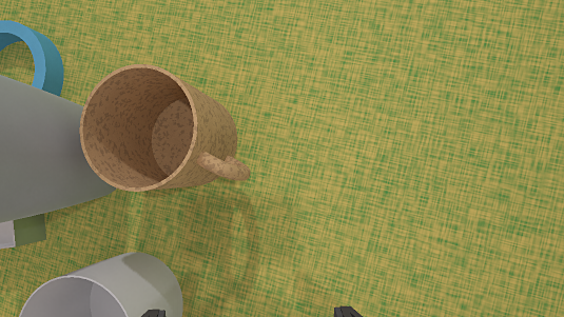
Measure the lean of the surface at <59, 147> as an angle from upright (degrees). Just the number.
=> 3
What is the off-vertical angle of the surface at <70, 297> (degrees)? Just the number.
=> 1
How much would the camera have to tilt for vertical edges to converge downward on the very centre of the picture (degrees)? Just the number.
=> 8
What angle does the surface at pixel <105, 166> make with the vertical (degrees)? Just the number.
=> 0
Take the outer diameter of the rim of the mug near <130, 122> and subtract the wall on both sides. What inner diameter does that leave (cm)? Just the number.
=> 7.7
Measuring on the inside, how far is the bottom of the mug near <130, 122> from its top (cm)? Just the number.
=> 9.6
